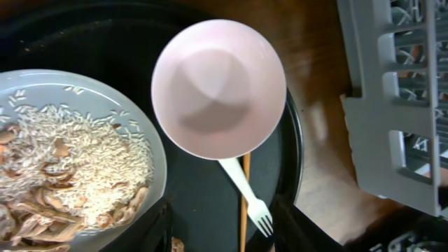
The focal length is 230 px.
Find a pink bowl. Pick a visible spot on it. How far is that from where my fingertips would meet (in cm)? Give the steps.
Where the fingertips would meet: pixel (222, 207), depth ≈ 9.5 cm
Pink bowl: pixel (218, 98), depth ≈ 24.2 cm
Ahead = object depth - fingertip depth = 24.2 - 9.5 = 14.7 cm
Right of the fingertips ≈ -0.5 cm
Down from the fingertips ≈ -6.4 cm
Straight-line distance = √(ahead² + right² + down²) = √(14.7² + (-0.5)² + (-6.4)²) = 16.0 cm
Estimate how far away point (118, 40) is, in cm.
20.7
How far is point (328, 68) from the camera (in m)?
0.290
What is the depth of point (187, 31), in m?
0.179
